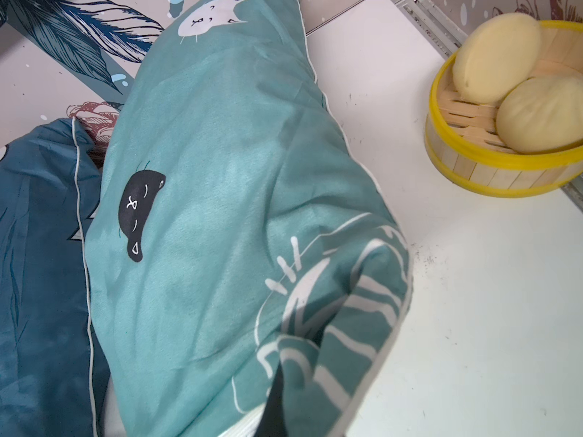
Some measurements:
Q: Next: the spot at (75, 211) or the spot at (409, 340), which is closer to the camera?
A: The spot at (409, 340).
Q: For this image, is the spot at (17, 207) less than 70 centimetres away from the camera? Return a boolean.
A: True
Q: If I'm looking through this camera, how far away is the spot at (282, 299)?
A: 11.5 centimetres.
